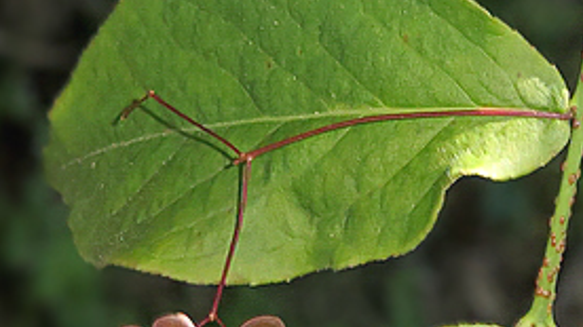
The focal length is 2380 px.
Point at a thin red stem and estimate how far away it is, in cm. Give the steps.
Pixel: (301, 136)
Edges: (123, 119), (562, 110)
Size in the image = √((562 − 123)² + (119 − 110)²) = 439 px
Physical size ≈ 3.5 cm
Distance = focal length × physical size ÷ size in the image = 2380 × 3.5 ÷ 439 = 19.0 cm
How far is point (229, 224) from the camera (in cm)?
18.7
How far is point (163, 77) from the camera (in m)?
0.19
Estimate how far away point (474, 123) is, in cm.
18.7
